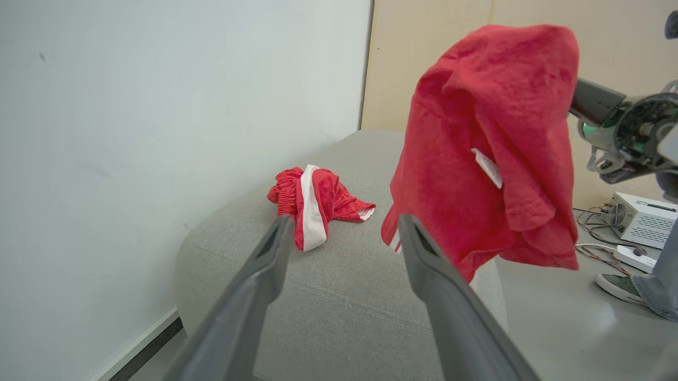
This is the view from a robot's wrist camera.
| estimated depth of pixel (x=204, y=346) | 5.5 cm |
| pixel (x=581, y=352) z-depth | 63.8 cm |
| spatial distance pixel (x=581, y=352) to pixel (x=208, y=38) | 117.2 cm |
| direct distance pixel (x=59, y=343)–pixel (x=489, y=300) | 67.1 cm |
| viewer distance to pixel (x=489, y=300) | 36.2 cm |
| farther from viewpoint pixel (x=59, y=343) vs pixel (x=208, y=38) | pixel (x=208, y=38) |
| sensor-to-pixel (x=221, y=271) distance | 40.1 cm |
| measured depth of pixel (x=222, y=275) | 39.9 cm |
